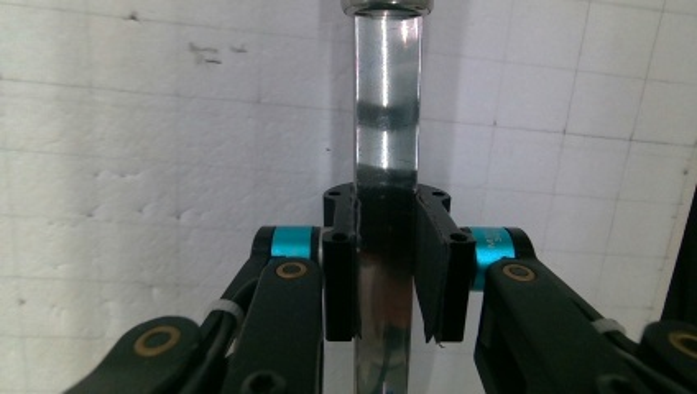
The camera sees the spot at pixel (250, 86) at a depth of 104 millimeters.
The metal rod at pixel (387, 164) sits 83 millimeters from the camera.
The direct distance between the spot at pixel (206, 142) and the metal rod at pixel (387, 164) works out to 57 millimeters.
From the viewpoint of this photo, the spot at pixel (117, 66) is 100 millimeters away.
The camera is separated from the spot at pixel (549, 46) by 109 millimeters.
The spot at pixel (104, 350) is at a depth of 117 millimeters.
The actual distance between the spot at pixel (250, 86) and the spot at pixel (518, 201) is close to 92 millimeters.
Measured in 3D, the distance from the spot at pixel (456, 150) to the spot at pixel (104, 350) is 132 millimeters.
